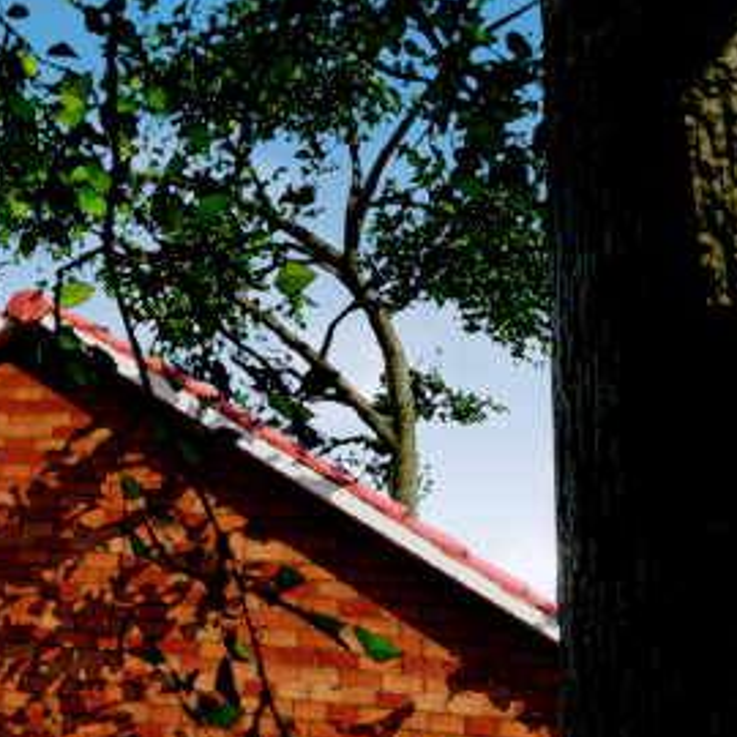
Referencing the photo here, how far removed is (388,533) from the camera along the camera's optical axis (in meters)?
7.22

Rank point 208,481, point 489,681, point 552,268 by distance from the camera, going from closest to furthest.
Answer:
1. point 552,268
2. point 489,681
3. point 208,481

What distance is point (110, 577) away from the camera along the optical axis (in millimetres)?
7449

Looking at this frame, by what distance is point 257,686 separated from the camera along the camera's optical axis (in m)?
7.15

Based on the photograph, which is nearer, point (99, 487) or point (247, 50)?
point (99, 487)

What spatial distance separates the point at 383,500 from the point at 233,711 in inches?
180

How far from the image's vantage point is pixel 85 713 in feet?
23.3

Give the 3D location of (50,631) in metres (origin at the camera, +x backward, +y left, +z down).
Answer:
(-7.31, 2.73, 2.21)

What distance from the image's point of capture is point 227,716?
9.44 ft

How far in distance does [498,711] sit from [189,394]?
355 centimetres

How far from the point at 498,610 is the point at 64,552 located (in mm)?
3586

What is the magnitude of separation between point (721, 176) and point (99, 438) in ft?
21.2

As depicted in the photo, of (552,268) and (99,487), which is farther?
(99,487)

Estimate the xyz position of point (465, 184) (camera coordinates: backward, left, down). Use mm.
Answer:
(-3402, -336, -712)

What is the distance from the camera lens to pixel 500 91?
3.64m

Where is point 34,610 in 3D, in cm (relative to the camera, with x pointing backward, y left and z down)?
(-737, 290, 206)

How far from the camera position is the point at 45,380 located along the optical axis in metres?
8.08

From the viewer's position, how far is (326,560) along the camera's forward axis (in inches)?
293

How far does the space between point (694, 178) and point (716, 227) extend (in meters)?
0.15

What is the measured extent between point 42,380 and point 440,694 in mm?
4350

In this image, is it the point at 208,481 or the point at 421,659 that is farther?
the point at 208,481

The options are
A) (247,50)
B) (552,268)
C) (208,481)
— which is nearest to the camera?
(552,268)

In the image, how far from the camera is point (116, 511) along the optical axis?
7.63m
